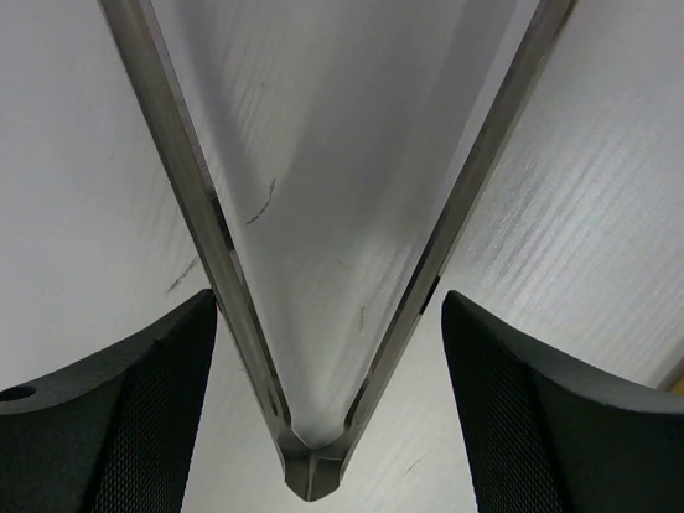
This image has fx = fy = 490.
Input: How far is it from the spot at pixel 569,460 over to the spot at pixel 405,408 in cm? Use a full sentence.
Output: A string stretched from the spot at pixel 569,460 to the spot at pixel 405,408 would measure 12.4 centimeters.
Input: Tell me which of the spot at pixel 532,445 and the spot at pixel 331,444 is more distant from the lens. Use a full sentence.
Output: Given the spot at pixel 532,445 and the spot at pixel 331,444, the farther one from the lens is the spot at pixel 331,444.
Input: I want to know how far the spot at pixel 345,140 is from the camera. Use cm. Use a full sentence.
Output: The spot at pixel 345,140 lies at roughly 14.3 centimeters from the camera.
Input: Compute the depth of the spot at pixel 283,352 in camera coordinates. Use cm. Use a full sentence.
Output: From the viewpoint of this photo, the spot at pixel 283,352 is 18.5 centimeters away.
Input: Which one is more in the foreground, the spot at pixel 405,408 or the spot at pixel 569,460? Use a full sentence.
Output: Checking the spot at pixel 405,408 against the spot at pixel 569,460, the one with less depth is the spot at pixel 569,460.
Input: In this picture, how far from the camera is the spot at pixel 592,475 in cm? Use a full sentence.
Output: The spot at pixel 592,475 has a depth from the camera of 6.6 centimeters.
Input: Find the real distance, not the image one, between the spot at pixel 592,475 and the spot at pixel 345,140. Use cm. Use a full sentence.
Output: The vector from the spot at pixel 592,475 to the spot at pixel 345,140 has a length of 10.5 centimeters.
